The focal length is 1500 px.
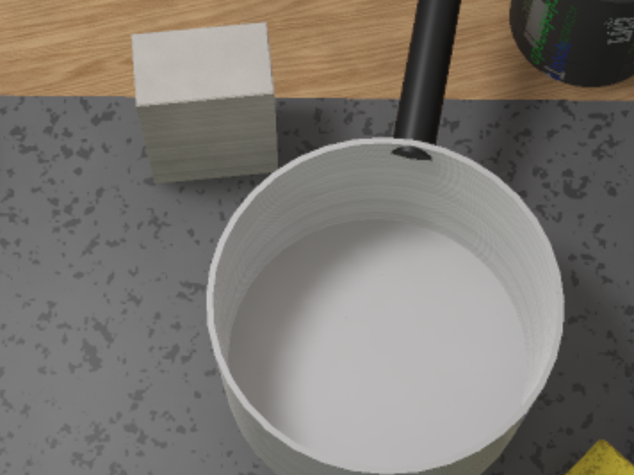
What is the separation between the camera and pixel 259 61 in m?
0.759

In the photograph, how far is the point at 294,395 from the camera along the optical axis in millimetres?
788

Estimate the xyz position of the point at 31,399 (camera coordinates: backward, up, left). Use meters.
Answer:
(-0.791, -0.086, 0.151)

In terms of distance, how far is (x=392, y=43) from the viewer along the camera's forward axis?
0.874 metres

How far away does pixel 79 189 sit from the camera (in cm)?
83.7

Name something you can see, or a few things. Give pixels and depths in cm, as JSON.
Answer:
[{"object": "pot", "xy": [389, 283], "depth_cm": 81.2}, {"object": "box", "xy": [207, 102], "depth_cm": 75.4}]

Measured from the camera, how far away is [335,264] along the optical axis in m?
0.816

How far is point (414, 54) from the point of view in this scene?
756mm

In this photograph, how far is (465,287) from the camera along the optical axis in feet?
2.661

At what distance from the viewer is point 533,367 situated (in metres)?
0.768
